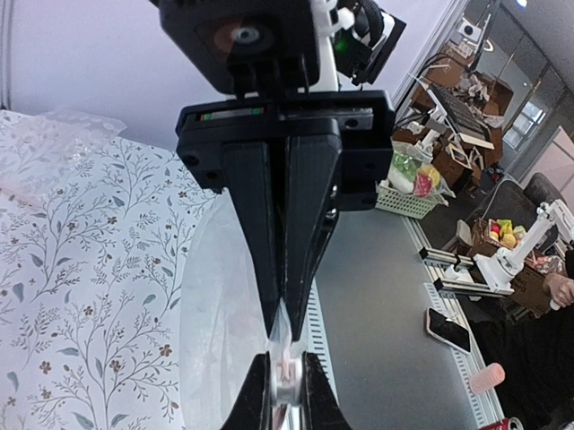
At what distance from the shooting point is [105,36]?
21.20 inches

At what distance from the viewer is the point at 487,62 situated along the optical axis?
3079 mm

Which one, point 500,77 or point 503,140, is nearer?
point 500,77

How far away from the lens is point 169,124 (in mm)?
705

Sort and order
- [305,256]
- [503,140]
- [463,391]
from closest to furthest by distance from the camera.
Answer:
[305,256], [463,391], [503,140]

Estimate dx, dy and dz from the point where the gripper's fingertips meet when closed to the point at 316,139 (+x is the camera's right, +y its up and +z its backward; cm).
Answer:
(1.2, 8.0, -2.4)

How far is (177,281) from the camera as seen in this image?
454mm

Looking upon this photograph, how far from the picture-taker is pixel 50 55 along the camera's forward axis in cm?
53.3

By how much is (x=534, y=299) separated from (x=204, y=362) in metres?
1.469

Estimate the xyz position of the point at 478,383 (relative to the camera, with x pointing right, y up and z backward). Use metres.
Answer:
(0.415, -0.370, -0.489)

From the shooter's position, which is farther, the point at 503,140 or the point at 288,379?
the point at 503,140

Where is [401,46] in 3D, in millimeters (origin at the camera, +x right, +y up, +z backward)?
(288, 405, -640)

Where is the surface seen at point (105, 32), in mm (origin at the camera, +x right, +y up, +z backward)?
(-407, 406, -533)

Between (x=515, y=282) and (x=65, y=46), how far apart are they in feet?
5.924

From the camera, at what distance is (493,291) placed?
0.790 m

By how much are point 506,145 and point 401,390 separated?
5.215 m

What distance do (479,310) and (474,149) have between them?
387.5 cm

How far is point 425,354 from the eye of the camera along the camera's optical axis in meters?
0.537

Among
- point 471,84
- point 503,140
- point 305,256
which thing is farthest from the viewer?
point 503,140

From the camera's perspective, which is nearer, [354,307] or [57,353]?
[57,353]

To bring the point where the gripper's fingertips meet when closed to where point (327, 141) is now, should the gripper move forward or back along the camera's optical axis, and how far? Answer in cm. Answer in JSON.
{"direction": "forward", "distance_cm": 2.4}

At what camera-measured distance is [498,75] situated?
3.171 m

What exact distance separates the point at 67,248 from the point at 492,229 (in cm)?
164.6

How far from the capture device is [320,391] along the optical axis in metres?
0.069

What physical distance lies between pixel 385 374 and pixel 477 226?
1256 mm

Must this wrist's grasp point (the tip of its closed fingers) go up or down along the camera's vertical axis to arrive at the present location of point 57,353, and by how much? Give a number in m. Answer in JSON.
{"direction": "down", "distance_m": 0.131}

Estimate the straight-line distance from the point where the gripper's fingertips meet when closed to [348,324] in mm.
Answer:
474
